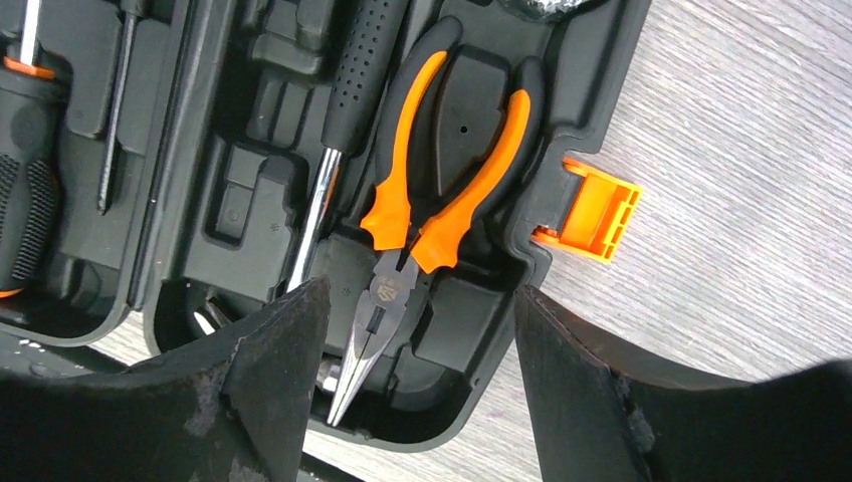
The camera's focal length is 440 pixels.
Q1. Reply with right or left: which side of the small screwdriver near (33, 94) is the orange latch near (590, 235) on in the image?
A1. right

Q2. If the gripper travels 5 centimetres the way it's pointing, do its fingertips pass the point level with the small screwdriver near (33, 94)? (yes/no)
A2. no

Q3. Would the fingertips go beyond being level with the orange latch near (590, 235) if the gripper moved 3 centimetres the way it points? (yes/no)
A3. no

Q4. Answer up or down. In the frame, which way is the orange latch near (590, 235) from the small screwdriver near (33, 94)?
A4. down

